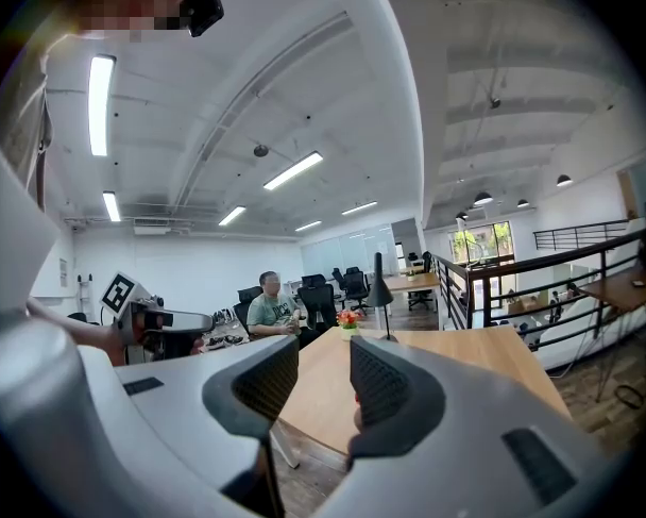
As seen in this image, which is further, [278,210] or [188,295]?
[278,210]

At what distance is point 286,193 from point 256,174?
4.240ft

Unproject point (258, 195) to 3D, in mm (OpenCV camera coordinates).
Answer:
(-1918, -1901, 4402)

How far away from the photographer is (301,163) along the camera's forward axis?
2.19 meters

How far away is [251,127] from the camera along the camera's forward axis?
2.06 metres

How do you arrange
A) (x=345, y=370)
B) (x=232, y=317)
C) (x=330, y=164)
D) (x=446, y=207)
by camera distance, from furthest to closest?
(x=446, y=207), (x=232, y=317), (x=330, y=164), (x=345, y=370)

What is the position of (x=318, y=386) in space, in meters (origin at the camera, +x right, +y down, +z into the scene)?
(-0.022, 0.541, 0.571)

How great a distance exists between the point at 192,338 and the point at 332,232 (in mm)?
6328

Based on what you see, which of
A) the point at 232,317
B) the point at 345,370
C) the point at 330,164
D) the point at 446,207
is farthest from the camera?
the point at 446,207

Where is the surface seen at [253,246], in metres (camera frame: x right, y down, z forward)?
(-2.754, -0.506, 6.026)

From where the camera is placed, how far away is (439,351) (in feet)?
1.96

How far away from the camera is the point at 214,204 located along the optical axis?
4.23 metres

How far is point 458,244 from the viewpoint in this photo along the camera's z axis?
497.5 cm

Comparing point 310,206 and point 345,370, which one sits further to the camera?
point 310,206

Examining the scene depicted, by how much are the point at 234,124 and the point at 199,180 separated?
2.04m

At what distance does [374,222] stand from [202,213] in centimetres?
582.4

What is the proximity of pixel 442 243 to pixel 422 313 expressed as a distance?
13.546 feet

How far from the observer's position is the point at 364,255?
5.82 meters

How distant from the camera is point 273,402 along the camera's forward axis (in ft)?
0.23

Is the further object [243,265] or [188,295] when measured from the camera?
[243,265]

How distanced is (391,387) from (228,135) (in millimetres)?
3374

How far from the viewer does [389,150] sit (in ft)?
10.16

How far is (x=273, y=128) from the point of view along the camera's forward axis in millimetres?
2202
